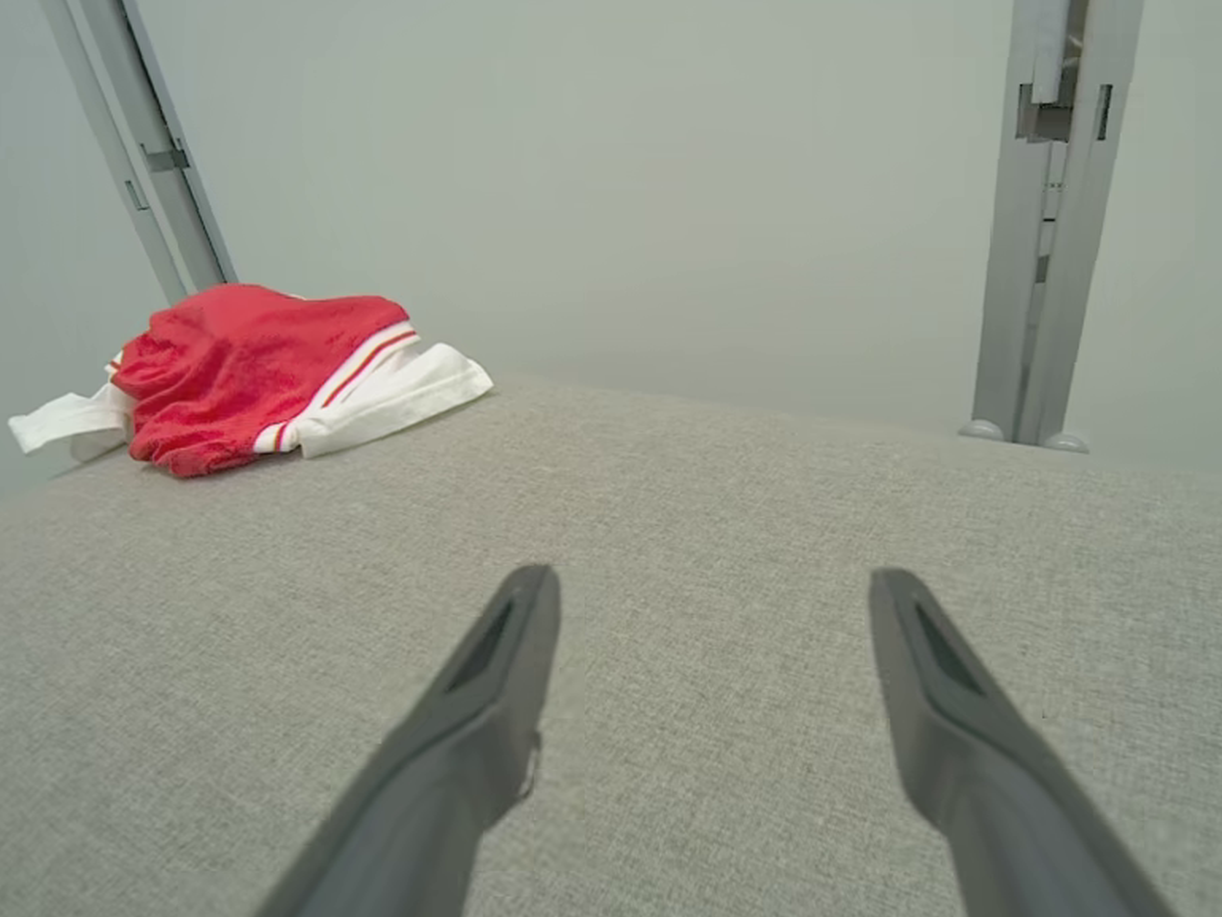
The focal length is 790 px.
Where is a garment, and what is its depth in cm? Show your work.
Location: (266, 371)
Edges: (39, 409), (421, 344)
Size in the image = sqrt((421 - 39)^2 + (409 - 344)^2) = 387 px
Real size: about 24.5 cm
Distance from the camera = focal length * real size / size in the image = 790 * 24.5 / 387 = 50.0 cm
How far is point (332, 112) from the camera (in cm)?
83.6
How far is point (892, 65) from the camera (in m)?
0.58
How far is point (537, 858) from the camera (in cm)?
21.3
